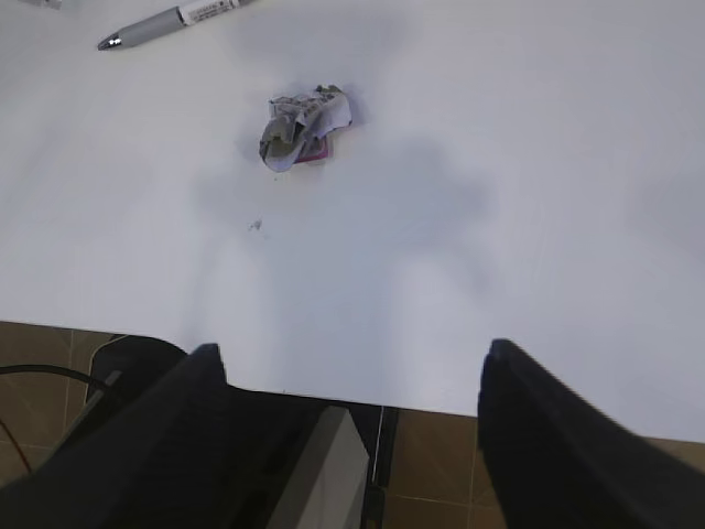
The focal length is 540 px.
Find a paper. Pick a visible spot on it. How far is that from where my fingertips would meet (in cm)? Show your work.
Where the fingertips would meet: at (349, 357), depth: about 12.1 cm
Paper: at (304, 118), depth: about 28.9 cm
Forward = object depth - fingertip depth = 28.9 - 12.1 = 16.8 cm
Right of the fingertips: about -2.6 cm
Down from the fingertips: about -9.2 cm
Distance = sqrt(forward^2 + right^2 + down^2) = sqrt(16.8^2 + (-2.6)^2 + (-9.2)^2) = 19.3 cm
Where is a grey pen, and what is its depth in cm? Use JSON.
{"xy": [174, 19], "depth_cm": 31.9}
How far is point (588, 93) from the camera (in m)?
0.302
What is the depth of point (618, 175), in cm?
30.0
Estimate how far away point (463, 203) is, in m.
0.308
